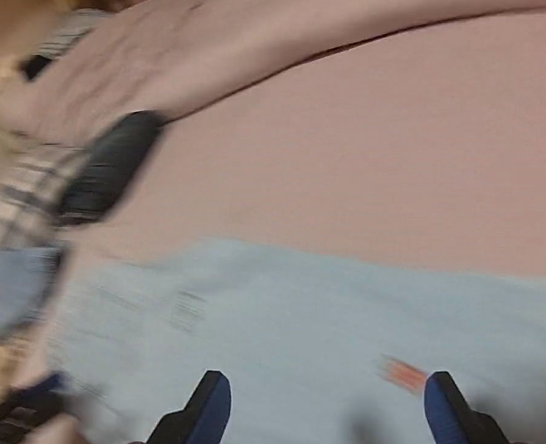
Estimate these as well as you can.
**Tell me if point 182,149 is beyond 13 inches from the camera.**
Yes.

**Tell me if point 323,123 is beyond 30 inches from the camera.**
No.

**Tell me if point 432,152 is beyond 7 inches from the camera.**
Yes.

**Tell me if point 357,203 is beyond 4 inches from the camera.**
Yes.

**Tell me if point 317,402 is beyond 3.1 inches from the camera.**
Yes.

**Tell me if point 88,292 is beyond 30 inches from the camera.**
No.

